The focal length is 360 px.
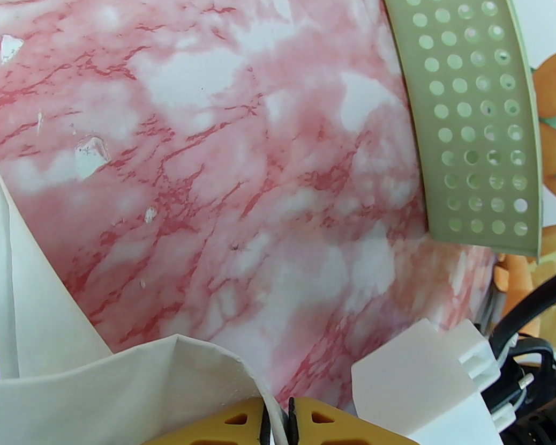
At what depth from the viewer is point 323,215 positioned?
5.87 inches

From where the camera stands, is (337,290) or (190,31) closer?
(190,31)

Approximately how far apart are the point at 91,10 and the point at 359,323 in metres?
0.174

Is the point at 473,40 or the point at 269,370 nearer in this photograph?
the point at 269,370

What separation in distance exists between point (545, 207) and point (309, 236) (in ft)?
1.831

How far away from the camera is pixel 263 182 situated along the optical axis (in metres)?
0.124

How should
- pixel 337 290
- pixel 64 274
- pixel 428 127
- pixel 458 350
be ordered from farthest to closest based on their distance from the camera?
pixel 428 127, pixel 337 290, pixel 458 350, pixel 64 274

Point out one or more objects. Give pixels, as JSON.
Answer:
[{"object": "paper napkin", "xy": [79, 385]}]

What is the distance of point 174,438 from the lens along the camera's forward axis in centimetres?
6.5

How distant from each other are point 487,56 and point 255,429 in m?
0.207

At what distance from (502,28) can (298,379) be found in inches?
8.22

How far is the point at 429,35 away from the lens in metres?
0.181

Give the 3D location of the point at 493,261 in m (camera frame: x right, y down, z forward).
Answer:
(0.342, 0.059, 0.495)

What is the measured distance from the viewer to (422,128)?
212mm

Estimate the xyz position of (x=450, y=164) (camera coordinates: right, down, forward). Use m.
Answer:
(0.108, -0.037, 0.207)

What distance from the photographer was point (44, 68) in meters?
0.067

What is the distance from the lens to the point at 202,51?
0.102 metres

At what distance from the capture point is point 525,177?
0.170 metres
